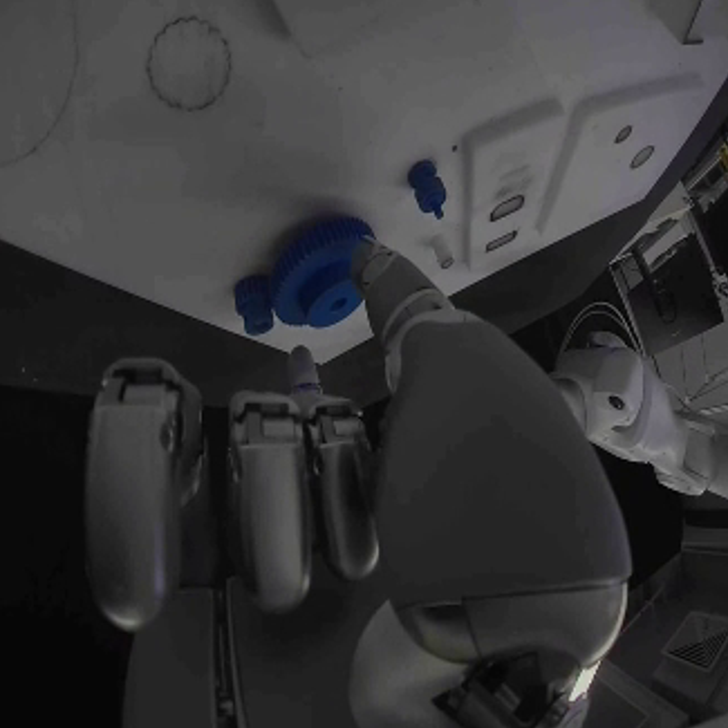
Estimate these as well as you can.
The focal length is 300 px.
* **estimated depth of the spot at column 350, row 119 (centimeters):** 9.3
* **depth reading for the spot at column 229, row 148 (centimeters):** 8.6
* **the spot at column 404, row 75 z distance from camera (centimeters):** 8.3
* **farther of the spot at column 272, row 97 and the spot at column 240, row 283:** spot at column 240, row 283
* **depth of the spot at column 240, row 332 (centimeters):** 19.2
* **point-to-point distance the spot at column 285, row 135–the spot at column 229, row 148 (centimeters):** 1.9
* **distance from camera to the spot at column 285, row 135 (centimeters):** 9.0
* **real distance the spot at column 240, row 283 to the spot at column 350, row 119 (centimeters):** 8.7
